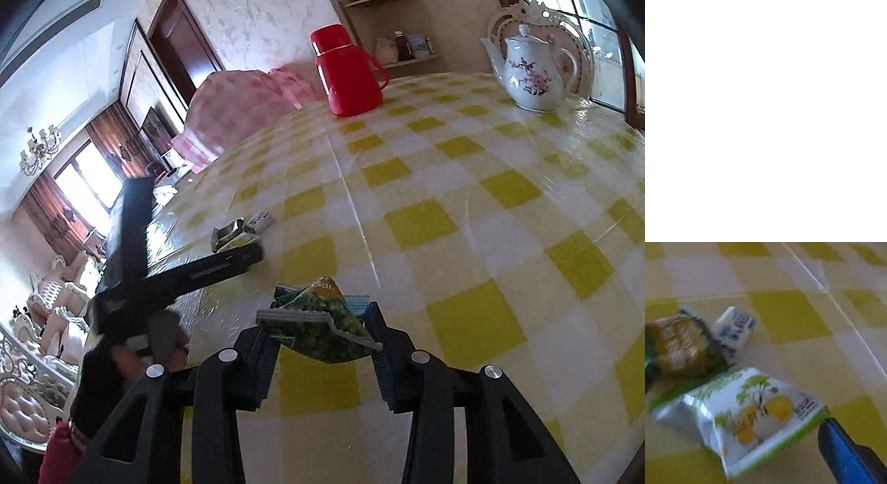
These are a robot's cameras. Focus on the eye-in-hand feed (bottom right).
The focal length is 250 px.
depth margin the spot at (837, 352) over the spot at (813, 434)	47mm.
range to the spot at (717, 375)	124mm.
depth to the spot at (770, 302)	196mm.
true distance the spot at (837, 352) to the spot at (763, 431)	109mm.
